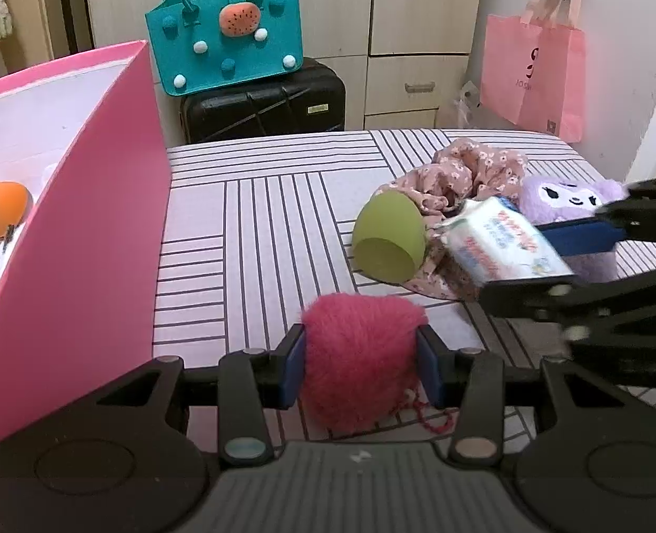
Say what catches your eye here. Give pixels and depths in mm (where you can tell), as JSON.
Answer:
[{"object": "green sponge", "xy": [388, 244], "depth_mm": 190}, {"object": "red cord", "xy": [435, 429]}, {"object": "pack", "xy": [504, 244], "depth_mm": 161}, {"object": "pink fluffy pompom", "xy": [362, 360], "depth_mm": 138}, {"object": "striped bed", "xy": [270, 213], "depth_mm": 248}, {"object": "teal felt bag", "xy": [228, 33], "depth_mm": 605}]

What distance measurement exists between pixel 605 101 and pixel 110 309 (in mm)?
851

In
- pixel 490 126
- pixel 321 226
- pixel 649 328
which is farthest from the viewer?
pixel 490 126

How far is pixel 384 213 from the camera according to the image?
0.197m

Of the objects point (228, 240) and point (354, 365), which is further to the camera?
point (228, 240)

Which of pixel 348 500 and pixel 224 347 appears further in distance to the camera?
pixel 224 347

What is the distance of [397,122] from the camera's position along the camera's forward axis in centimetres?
110.6

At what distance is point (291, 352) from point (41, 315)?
7.7 cm

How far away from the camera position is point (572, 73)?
0.598 m

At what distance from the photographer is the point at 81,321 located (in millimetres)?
106

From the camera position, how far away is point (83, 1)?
595 mm

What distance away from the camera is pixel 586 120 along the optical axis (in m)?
0.653

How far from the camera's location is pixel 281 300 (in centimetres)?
20.1

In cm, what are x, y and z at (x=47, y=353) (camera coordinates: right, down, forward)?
(-7.3, 2.3, 8.1)

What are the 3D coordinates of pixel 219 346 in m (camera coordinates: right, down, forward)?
(-0.052, 0.038, 0.181)

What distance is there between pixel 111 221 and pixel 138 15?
2.682 ft

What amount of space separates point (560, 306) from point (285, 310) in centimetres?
12.8

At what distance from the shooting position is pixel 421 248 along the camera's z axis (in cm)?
19.9
